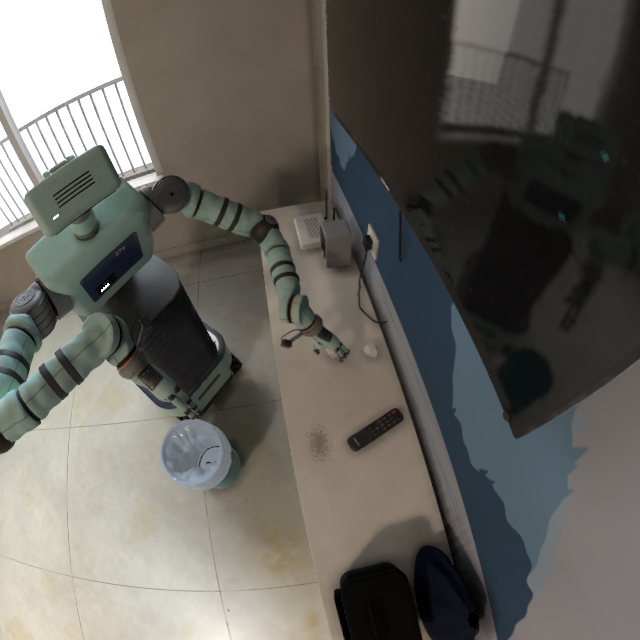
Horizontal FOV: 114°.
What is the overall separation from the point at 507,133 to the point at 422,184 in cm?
19.9

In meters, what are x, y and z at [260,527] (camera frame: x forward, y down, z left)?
(1.071, 0.818, 0.234)

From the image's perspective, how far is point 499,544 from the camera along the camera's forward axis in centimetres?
43.8

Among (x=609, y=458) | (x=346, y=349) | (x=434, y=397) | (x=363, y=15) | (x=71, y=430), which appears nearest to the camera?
(x=609, y=458)

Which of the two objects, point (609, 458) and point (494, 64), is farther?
point (609, 458)

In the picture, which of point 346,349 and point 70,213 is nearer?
point 70,213

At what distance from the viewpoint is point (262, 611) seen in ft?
2.836

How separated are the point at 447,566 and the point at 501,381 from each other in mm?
558

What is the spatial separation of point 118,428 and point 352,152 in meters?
1.582

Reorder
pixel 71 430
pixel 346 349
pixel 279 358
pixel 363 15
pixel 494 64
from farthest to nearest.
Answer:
pixel 71 430, pixel 279 358, pixel 346 349, pixel 363 15, pixel 494 64

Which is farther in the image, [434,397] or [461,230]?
[434,397]

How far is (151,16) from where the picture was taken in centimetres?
79.0

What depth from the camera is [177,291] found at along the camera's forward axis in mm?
862

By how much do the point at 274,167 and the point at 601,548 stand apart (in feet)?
6.183

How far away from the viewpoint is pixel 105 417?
4.370ft

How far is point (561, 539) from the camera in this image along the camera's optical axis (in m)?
0.276

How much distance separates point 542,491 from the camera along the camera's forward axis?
13.04 inches

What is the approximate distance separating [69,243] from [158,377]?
0.402 m

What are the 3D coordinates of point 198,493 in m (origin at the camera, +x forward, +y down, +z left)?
(1.147, 0.727, 0.509)

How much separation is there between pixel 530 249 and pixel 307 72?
148.9 centimetres

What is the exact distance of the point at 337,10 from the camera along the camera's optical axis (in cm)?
49.3

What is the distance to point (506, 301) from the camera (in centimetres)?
28.9

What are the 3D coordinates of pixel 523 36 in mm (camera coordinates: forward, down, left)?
(146, -224, -161)
